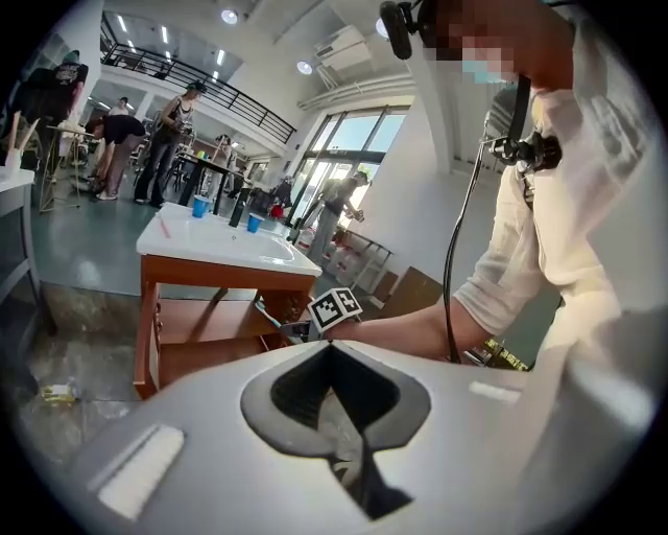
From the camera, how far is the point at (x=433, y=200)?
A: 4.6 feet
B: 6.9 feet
B
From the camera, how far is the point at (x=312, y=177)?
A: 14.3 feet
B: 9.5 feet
A
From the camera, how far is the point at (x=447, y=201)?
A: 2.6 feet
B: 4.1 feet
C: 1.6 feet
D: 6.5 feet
D
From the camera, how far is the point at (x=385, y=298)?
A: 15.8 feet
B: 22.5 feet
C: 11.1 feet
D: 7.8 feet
D
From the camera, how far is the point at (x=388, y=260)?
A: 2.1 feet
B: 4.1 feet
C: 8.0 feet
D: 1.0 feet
C
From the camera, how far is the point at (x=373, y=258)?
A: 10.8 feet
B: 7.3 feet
B
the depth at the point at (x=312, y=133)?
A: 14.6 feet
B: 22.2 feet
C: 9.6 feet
A
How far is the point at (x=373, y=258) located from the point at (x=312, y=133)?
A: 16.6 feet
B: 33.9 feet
A
